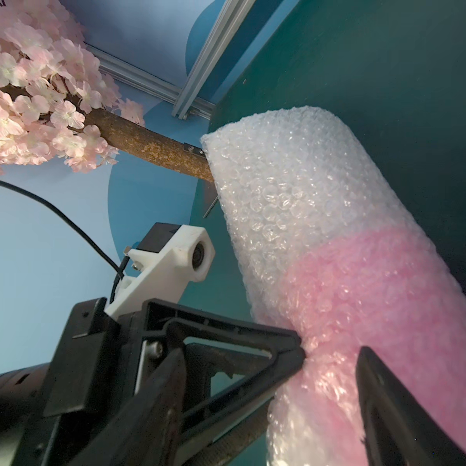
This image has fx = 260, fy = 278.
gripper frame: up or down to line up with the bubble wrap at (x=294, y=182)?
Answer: Up
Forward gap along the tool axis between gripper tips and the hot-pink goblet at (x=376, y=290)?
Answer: 2.9 cm
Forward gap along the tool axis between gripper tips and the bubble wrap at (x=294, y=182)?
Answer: 8.9 cm
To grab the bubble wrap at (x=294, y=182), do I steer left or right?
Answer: Right
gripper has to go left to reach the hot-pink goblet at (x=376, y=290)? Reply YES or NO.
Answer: NO
